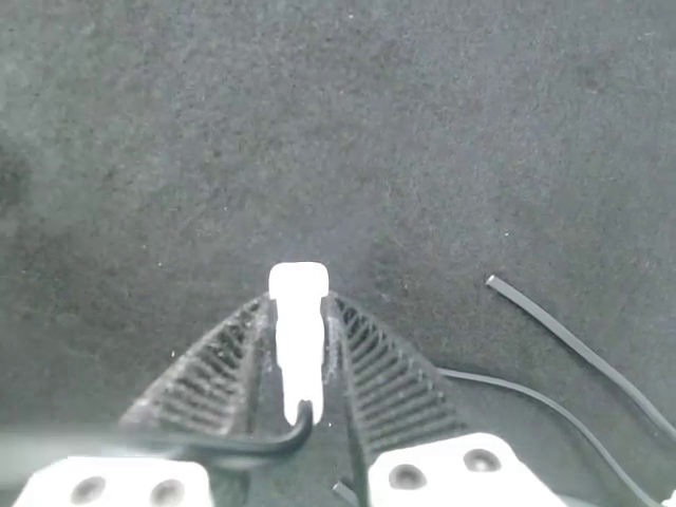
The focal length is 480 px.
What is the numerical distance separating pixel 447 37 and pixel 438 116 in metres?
0.030

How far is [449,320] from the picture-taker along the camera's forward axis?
0.187 m

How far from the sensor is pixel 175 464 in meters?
0.077

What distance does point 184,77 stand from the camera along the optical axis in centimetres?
17.1

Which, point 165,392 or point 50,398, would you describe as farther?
point 50,398

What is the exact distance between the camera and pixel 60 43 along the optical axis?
6.50 inches

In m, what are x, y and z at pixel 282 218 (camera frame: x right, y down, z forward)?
(-0.018, -0.010, 0.177)

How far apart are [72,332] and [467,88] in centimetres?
17.0

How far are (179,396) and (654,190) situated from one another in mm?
198

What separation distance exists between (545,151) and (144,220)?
15.4 centimetres

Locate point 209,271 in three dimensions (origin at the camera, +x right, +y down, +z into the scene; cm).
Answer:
(-4.4, 0.9, 17.4)

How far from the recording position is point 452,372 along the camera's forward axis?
0.609ft

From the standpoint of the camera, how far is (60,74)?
0.543ft

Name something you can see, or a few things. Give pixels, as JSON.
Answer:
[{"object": "small white plug", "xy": [297, 282]}, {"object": "dark cord", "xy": [576, 343]}]

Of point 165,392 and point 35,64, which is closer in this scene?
point 165,392

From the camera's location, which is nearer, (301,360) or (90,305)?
(301,360)

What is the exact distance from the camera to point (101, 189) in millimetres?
168

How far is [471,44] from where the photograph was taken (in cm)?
18.4
